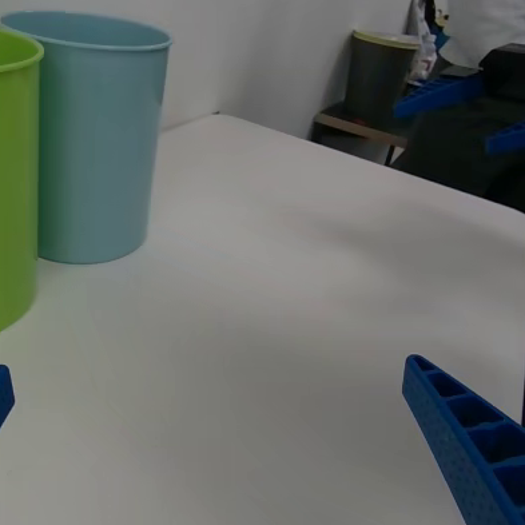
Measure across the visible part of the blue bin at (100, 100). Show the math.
Actual size ≈ 26.3 cm
Edge pixels: (86, 15), (86, 262)
Apparent size = 262 - 15 = 247 px
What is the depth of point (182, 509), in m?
0.327
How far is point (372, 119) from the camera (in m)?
1.664
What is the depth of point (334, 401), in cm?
42.5
